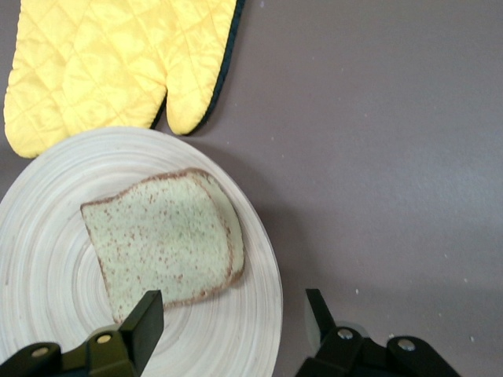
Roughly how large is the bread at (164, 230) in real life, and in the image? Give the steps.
Physical span: about 11.3 cm
Edges: (148, 178), (186, 303)
Span in the image = sqrt((186 - 148)^2 + (303 - 178)^2) = 131 px
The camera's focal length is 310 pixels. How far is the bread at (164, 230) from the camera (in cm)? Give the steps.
Depth = focal length * physical span / span in the image = 310 * 11.3 / 131 = 26.7 cm
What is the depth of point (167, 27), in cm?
29.3
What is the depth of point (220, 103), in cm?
29.3
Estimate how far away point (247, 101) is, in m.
0.286
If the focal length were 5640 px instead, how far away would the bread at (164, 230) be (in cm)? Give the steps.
Depth = focal length * physical span / span in the image = 5640 * 11.3 / 131 = 486.5 cm
